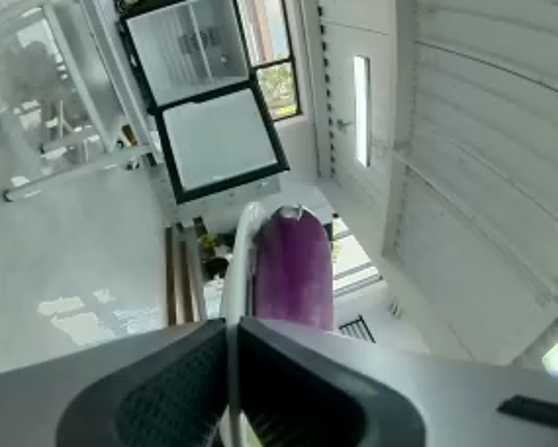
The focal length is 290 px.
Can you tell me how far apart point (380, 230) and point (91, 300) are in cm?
349.5

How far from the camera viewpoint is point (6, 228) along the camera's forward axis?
1.01 meters

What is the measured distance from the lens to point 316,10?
3472 mm

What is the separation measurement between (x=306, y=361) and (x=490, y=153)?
2.62 metres

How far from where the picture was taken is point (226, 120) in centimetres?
113.4

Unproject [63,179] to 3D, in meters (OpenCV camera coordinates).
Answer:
(-0.936, -0.170, 1.068)

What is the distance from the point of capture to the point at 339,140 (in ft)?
15.05

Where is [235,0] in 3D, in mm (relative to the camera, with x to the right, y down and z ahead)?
(-142, -873, 955)

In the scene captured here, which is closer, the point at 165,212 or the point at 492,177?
the point at 492,177

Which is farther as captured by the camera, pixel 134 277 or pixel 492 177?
pixel 134 277

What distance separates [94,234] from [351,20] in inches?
136.99

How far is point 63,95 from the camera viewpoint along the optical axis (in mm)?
1700

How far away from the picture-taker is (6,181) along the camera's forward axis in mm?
1049

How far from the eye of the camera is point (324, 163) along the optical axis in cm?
518.5

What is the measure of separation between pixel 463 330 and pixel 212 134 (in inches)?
133.98

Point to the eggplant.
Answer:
[288,265]

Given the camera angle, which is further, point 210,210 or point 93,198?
point 210,210

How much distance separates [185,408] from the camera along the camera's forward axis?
8.2 cm
